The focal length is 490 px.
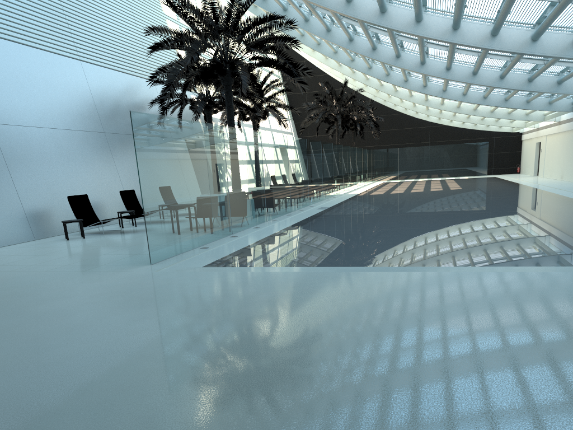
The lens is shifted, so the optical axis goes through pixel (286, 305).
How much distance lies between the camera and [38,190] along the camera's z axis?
14.4 m

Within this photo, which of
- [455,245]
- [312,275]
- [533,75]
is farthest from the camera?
[533,75]

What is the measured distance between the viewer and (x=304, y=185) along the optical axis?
19.5m

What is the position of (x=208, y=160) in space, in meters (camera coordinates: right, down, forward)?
(-1.77, -3.31, 11.14)

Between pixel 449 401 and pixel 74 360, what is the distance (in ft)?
10.6

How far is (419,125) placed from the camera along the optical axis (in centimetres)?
4137

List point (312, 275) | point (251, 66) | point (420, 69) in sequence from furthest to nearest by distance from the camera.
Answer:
point (420, 69)
point (251, 66)
point (312, 275)

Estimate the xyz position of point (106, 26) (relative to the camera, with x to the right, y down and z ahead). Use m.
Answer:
(-7.13, -11.09, 19.34)

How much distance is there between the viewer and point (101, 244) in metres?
12.1

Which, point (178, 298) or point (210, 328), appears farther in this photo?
point (178, 298)

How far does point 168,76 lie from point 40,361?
11538 mm

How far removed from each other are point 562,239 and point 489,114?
74.9ft

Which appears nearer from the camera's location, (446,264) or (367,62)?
(446,264)

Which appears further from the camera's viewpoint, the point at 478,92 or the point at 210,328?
the point at 478,92

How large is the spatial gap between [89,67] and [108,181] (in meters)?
4.28

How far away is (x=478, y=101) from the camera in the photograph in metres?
23.3

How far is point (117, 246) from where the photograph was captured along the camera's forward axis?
1164 cm

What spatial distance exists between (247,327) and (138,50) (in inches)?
814

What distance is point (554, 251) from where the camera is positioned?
816 centimetres

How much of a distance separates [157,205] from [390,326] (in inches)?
231

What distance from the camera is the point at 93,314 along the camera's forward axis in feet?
19.3

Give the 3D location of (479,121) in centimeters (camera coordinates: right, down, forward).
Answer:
(1354, -1292, 3425)

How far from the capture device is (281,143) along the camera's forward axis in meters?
16.5
